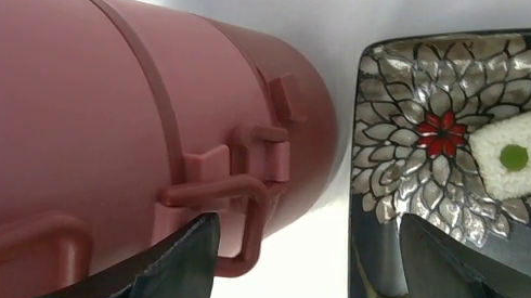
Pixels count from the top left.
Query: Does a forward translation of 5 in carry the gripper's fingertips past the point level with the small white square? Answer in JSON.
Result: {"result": true}
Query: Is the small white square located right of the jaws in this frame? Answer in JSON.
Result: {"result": true}
